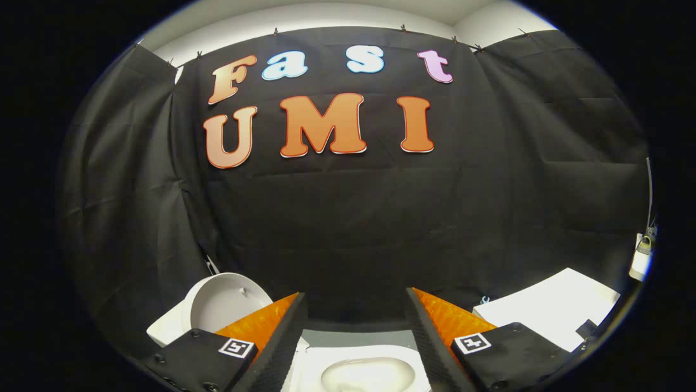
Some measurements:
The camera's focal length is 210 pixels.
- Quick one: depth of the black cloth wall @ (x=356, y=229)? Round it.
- 100 centimetres.
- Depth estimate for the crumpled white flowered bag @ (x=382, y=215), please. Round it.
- I don't see any crumpled white flowered bag in this image.
